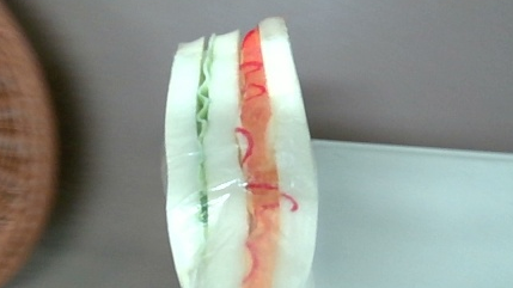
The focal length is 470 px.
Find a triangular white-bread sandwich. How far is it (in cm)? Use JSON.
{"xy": [242, 183], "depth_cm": 15.0}
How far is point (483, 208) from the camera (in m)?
0.350
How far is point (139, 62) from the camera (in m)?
0.348
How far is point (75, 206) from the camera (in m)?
0.377
